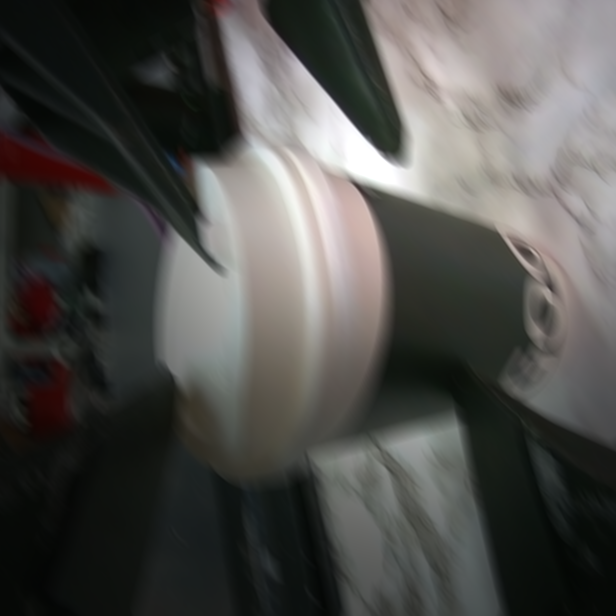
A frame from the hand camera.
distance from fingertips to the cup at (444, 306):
0.043 m
